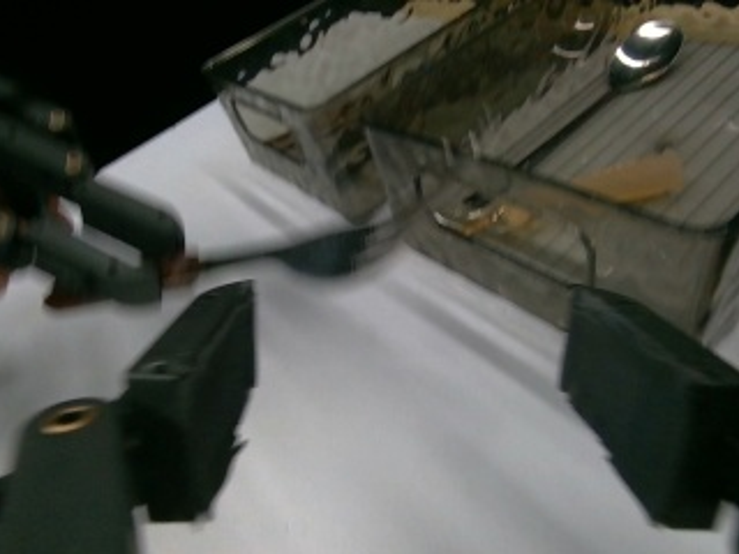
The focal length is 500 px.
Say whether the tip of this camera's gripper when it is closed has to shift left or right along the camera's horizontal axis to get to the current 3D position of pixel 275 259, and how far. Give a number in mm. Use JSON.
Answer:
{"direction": "left", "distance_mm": 32}

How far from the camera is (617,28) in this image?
0.342 metres

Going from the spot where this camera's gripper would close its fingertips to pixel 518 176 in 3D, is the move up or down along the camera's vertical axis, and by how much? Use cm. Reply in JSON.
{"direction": "up", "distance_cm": 3.9}

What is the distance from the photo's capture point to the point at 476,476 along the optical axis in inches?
7.00

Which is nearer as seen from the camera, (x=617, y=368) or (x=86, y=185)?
(x=617, y=368)

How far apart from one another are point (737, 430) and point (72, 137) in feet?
0.657

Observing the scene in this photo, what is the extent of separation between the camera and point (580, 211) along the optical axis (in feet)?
0.501

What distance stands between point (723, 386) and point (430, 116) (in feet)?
0.807

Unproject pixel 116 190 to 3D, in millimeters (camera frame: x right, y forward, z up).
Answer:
(-85, 166, 29)

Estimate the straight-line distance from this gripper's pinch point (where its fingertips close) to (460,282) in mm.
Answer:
135

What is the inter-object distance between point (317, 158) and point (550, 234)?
13.9 centimetres

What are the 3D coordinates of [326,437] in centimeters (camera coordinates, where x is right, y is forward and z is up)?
(-1.8, 20.7, -6.6)

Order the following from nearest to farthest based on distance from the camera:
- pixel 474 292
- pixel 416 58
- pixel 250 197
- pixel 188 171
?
pixel 474 292 < pixel 416 58 < pixel 250 197 < pixel 188 171

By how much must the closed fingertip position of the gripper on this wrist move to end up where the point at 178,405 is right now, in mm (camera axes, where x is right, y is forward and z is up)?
(-32, -46, -11)

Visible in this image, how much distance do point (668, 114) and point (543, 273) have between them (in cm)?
16.6

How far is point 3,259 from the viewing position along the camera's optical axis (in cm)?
14.7

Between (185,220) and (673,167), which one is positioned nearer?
(673,167)

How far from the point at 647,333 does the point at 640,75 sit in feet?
0.945

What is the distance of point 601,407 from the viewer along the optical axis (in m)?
0.083

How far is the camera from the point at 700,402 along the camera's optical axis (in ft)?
0.202

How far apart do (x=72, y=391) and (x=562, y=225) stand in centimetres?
26.5

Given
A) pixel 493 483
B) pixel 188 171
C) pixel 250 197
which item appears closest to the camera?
pixel 493 483

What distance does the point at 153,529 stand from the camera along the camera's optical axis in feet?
0.656

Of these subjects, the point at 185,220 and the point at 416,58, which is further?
the point at 185,220

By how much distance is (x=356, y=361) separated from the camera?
0.229 meters

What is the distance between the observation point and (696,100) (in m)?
0.285

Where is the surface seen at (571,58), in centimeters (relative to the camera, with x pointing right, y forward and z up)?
(13.1, 32.8, 14.2)
